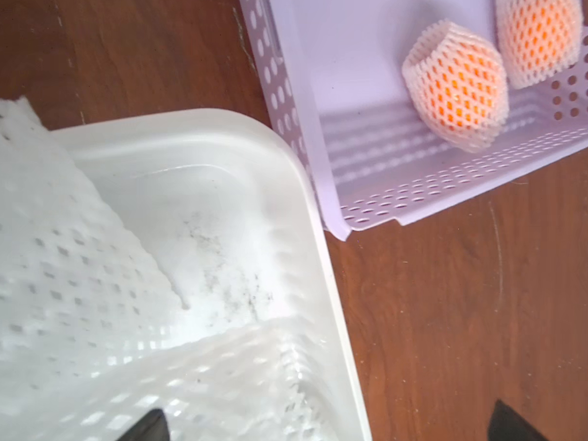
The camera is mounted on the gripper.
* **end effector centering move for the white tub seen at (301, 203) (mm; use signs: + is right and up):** -16, 19
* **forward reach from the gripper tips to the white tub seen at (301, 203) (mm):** 105
